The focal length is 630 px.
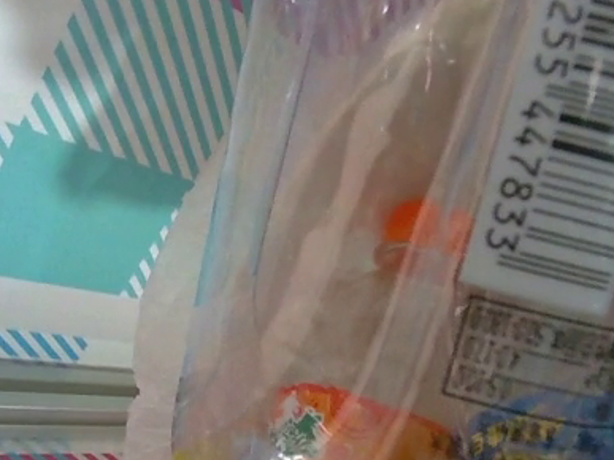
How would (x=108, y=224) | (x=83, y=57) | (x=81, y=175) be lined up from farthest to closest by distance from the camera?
1. (x=108, y=224)
2. (x=81, y=175)
3. (x=83, y=57)

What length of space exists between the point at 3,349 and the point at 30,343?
0.01 meters

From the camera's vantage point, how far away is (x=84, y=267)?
336 mm

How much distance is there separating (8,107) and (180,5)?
8.2 cm

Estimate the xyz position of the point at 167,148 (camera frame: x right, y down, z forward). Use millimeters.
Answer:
(-67, -39, 306)

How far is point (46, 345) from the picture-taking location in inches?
14.32

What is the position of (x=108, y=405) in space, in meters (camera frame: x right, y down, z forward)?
(-0.125, 0.111, 0.392)

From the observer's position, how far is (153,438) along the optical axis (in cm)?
18.9

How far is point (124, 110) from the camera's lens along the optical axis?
0.930 ft

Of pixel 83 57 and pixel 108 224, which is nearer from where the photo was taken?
pixel 83 57

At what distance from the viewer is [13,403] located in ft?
1.16

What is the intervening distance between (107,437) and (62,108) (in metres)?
0.22

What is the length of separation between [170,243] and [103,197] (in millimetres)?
115

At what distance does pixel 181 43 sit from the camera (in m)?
0.27

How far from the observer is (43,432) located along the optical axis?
0.36 meters

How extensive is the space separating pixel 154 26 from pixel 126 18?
1.2 cm

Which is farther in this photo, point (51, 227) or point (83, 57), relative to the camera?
point (51, 227)

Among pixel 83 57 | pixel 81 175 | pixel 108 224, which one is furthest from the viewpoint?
pixel 108 224

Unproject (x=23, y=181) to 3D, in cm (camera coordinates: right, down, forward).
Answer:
(-12.9, -2.2, 28.8)

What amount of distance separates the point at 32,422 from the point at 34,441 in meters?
0.01

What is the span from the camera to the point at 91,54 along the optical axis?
0.26 metres

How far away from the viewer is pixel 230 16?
27.4 cm
